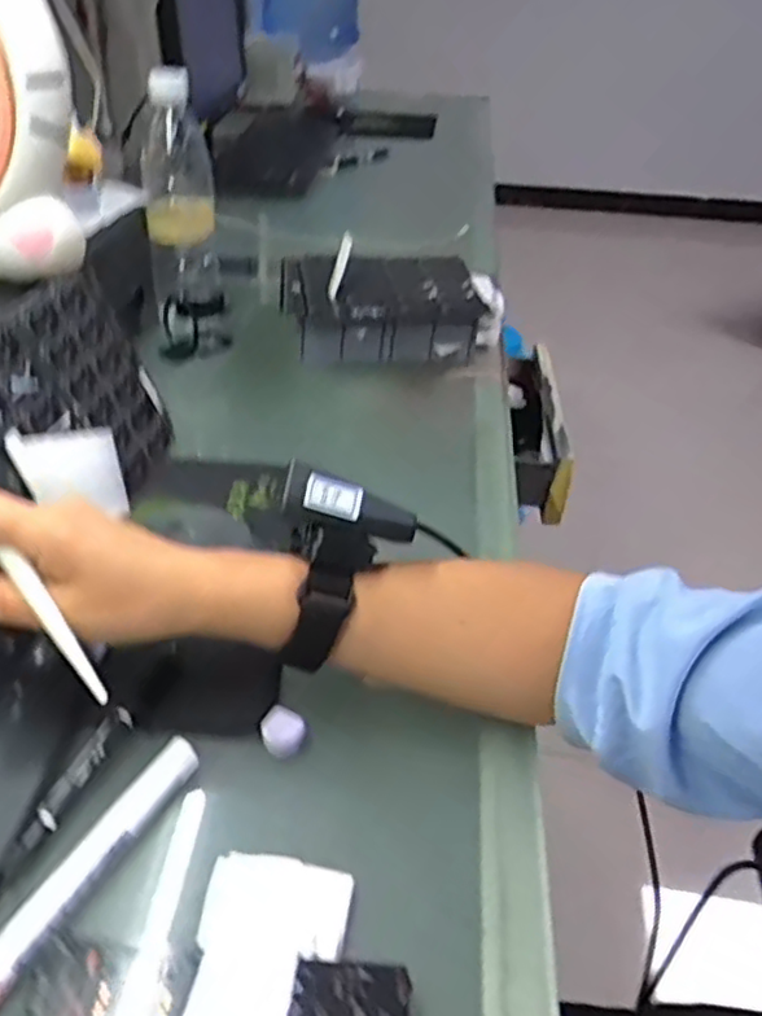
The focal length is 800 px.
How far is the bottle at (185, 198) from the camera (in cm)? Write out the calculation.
Opposite edges: (170, 66), (197, 304)
True size ≈ 21.9 cm
Size in the image = √((197 - 170)² + (304 - 66)²) = 240 px
Distance = focal length × true size / size in the image = 800 × 21.9 / 240 = 73.0 cm
